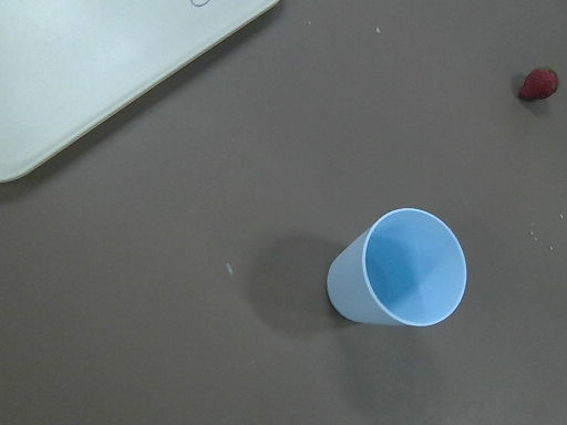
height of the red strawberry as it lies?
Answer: It's 29 mm tall.
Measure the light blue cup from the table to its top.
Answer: It stands 87 mm high.
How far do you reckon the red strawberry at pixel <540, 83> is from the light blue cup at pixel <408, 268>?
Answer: Around 261 mm.
